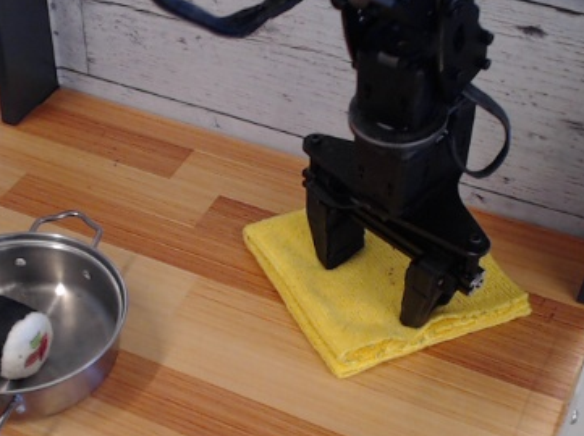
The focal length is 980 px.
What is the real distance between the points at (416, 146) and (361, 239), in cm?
11.1
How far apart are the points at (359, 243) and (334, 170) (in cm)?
6.2
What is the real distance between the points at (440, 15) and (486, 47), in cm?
5.6
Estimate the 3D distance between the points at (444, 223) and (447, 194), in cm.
1.8
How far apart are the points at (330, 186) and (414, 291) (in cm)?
6.4
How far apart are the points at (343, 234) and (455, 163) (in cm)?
7.2
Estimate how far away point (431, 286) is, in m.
0.422
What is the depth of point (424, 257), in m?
0.429
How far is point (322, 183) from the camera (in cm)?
45.8
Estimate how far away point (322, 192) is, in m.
0.454
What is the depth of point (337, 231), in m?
0.471
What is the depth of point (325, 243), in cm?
47.0
